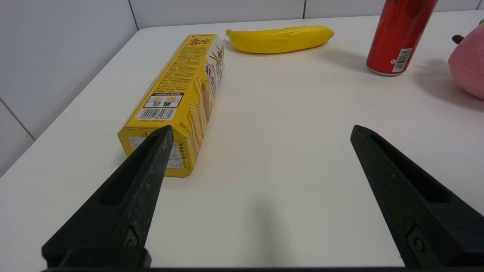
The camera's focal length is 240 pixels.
please estimate depth for the red can
Roughly is fine. Spell it out. Answer: Thirty-two centimetres.
Quick check: width of the curved yellow banana? Roughly is fine. Spell it out. Answer: Four centimetres.
From where the camera stands, is the curved yellow banana or the long yellow snack carton closer? Answer: The long yellow snack carton.
Could you tell me how long the curved yellow banana is in the real world? Roughly is fine. Spell it out. Answer: Eighteen centimetres.
